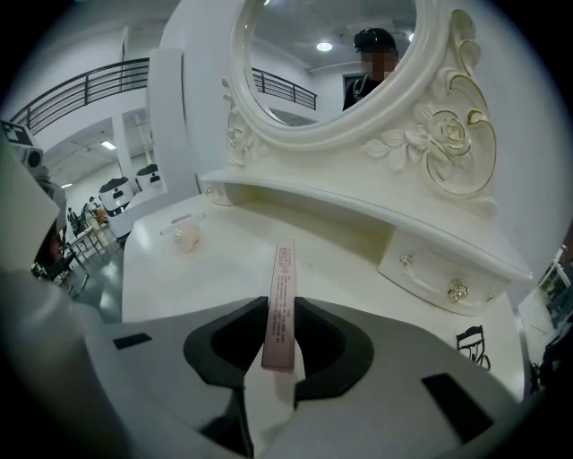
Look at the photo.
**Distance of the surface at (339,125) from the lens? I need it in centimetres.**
18.7 centimetres

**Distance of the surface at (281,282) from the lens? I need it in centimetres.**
11.6 centimetres

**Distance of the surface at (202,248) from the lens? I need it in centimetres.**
21.8 centimetres

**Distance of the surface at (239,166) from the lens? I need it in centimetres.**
43.8 centimetres

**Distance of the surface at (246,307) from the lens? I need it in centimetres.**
8.5 centimetres

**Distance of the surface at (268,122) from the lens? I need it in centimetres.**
28.0 centimetres

